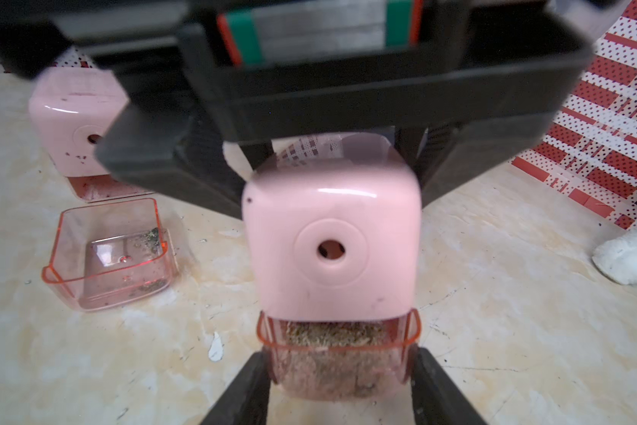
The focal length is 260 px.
Q: My camera shows the pink pencil sharpener @ (333,197); should I move up or down in this frame to point straight at it?
A: Up
